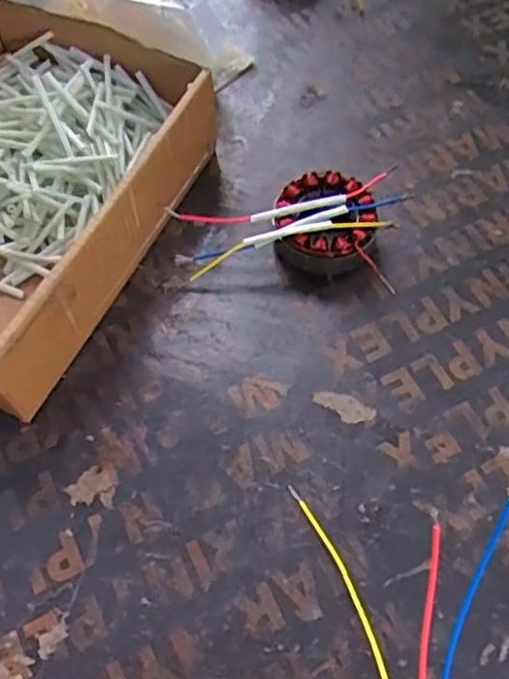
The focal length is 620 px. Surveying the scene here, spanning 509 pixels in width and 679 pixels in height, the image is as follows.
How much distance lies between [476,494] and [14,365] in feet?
1.087

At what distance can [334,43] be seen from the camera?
2.195 feet

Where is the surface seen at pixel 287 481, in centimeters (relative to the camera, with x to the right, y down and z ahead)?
(2.4, 10.3, 44.5)

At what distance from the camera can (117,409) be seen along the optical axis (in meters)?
0.475

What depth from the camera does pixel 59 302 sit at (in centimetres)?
43.1

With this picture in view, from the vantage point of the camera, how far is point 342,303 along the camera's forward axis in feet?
1.703

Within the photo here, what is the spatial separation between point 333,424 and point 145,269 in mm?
210

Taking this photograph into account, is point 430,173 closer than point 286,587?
No

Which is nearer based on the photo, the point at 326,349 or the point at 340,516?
the point at 340,516

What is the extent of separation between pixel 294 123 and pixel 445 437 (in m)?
0.337

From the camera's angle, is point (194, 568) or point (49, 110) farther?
point (49, 110)

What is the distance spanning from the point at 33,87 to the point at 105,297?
0.723ft

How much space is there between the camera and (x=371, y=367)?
488 mm

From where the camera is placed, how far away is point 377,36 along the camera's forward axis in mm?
670

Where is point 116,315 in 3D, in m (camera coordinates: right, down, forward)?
(-0.113, -0.019, 0.514)

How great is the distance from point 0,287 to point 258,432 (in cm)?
24.7

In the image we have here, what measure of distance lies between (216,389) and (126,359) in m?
0.077

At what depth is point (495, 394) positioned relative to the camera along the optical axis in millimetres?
473

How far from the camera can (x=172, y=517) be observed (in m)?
0.434

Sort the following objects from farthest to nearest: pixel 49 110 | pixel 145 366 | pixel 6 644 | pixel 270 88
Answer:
pixel 270 88 > pixel 49 110 > pixel 145 366 > pixel 6 644

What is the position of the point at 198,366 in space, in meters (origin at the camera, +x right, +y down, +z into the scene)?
(-0.044, 0.021, 0.490)

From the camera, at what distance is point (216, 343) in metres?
0.498

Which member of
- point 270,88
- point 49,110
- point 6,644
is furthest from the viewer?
point 270,88
